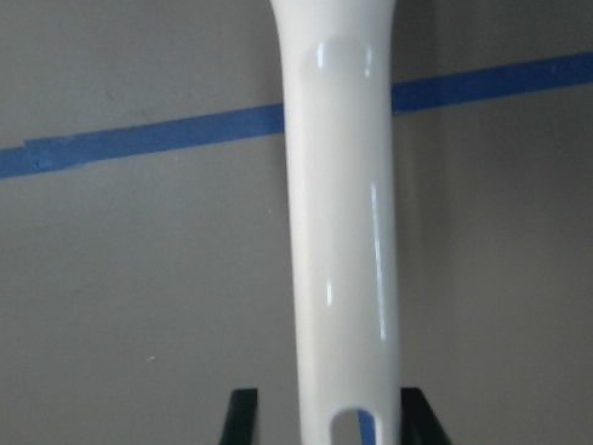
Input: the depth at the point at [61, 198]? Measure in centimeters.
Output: Somewhere near 19.3 centimeters.
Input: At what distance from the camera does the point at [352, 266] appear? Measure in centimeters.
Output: Depth: 11.7 centimeters.
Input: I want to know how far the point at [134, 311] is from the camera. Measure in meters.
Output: About 0.215 meters.
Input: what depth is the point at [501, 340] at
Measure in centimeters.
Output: It's 22.7 centimeters away.
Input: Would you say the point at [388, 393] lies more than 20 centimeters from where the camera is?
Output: no
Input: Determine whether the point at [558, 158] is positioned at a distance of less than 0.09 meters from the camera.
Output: no
